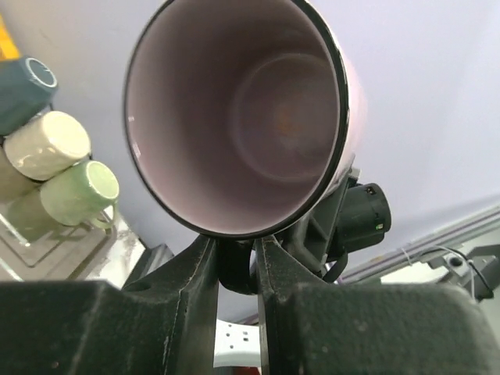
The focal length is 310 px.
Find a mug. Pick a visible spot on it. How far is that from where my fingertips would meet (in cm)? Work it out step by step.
Where the fingertips would meet: pixel (238, 229), depth ≈ 14.9 cm
Mug: pixel (52, 141), depth ≈ 44.7 cm
Ahead = object depth - fingertip depth = 44.7 - 14.9 = 29.8 cm
Right of the fingertips ≈ -28.8 cm
Down from the fingertips ≈ -9.3 cm
Straight-line distance = √(ahead² + right² + down²) = √(29.8² + (-28.8)² + (-9.3)²) = 42.5 cm
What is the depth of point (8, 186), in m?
0.444
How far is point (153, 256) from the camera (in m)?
0.709
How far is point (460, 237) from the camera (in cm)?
68.7
